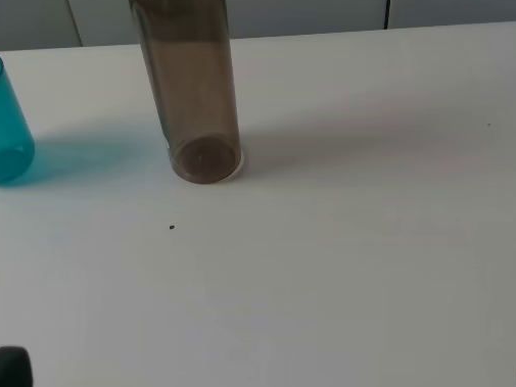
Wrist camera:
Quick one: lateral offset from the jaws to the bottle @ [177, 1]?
I'd say 1.7 inches to the left.
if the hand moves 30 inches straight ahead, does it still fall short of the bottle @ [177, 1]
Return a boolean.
false
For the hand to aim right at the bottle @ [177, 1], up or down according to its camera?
Camera frame says up.
